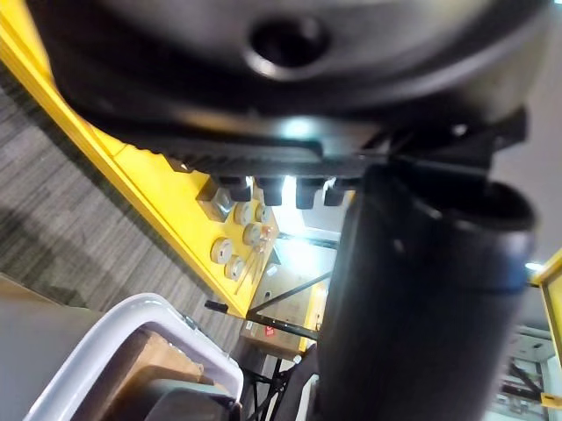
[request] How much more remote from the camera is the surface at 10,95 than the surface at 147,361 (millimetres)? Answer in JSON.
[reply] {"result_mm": 272}
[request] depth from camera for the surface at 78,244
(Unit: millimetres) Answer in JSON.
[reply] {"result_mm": 774}
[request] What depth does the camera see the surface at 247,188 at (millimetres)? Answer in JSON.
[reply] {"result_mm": 107}
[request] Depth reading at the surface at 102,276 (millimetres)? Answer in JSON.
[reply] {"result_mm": 860}
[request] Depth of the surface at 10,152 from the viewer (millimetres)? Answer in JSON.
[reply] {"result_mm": 587}
